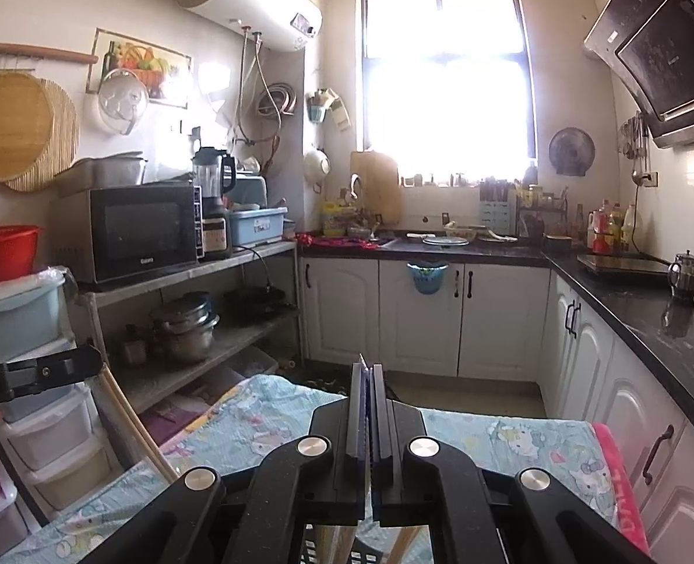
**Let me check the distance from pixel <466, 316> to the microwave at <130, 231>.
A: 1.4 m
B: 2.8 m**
A

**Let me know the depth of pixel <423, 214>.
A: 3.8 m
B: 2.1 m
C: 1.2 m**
B

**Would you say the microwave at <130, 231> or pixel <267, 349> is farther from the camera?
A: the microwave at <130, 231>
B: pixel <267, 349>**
B

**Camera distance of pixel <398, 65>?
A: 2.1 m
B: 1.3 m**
A

